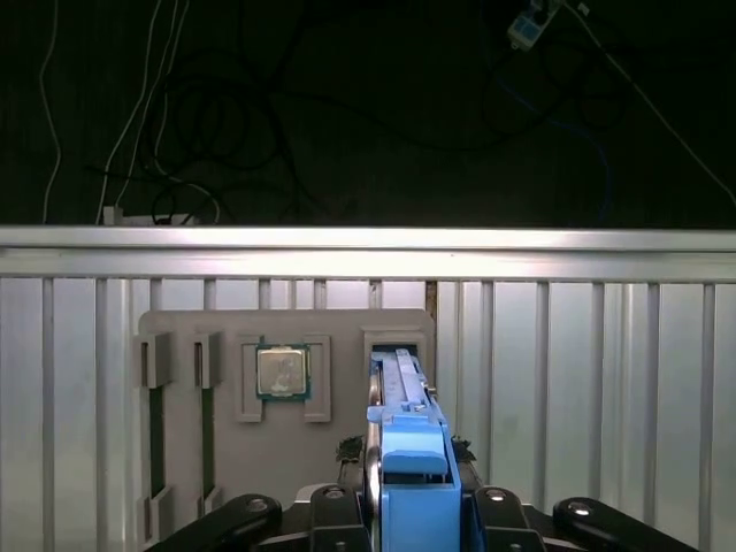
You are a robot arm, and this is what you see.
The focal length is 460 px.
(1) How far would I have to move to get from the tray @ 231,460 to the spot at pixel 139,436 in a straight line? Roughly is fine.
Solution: 7 cm
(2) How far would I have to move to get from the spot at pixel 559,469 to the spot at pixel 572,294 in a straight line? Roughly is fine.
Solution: 13 cm
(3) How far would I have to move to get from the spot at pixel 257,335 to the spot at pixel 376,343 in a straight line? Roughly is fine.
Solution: 8 cm
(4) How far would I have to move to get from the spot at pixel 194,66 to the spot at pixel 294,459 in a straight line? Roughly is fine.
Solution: 116 cm
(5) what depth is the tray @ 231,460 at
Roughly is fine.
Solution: 32 cm
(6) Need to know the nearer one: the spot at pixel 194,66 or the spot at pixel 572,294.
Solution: the spot at pixel 572,294
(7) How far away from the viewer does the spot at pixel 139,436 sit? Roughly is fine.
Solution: 33 cm
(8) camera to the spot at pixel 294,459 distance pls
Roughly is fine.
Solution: 32 cm
